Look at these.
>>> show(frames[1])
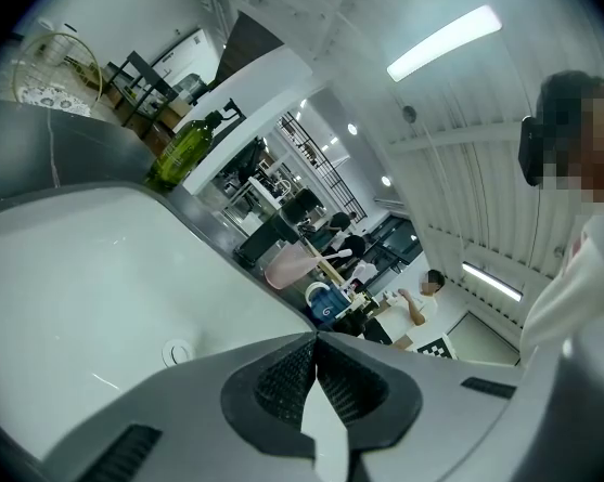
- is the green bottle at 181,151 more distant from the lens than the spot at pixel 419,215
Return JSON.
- {"value": false}
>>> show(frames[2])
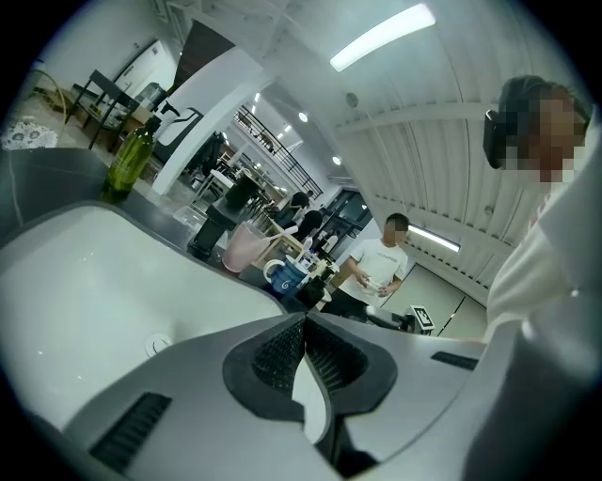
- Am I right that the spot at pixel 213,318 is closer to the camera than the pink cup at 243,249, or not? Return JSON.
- {"value": true}
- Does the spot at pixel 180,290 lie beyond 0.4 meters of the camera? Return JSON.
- {"value": false}
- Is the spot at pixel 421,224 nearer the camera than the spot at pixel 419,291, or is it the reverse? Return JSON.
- {"value": "spot at pixel 421,224"}
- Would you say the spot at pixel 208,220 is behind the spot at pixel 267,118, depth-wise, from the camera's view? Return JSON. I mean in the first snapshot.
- {"value": false}
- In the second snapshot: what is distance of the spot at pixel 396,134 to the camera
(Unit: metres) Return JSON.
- {"value_m": 1.48}
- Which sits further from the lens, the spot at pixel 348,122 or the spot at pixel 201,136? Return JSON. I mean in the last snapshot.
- {"value": "spot at pixel 348,122"}
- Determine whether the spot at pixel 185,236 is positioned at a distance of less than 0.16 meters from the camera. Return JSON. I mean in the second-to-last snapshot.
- {"value": false}
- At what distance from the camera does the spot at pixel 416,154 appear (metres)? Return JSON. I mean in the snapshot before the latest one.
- {"value_m": 1.95}
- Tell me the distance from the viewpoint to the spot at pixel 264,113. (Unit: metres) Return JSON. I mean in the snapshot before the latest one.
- {"value_m": 1.86}
